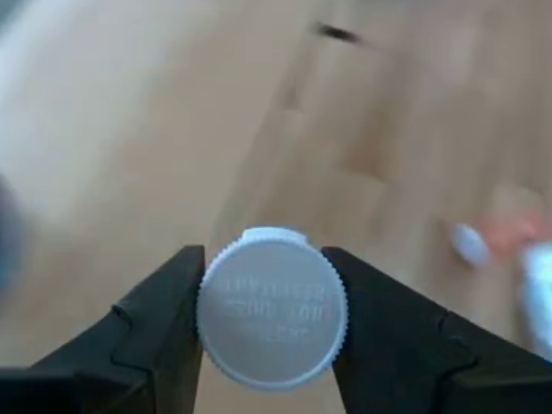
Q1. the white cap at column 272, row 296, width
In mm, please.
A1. ~26mm

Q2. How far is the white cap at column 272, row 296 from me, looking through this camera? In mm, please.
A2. ~86mm

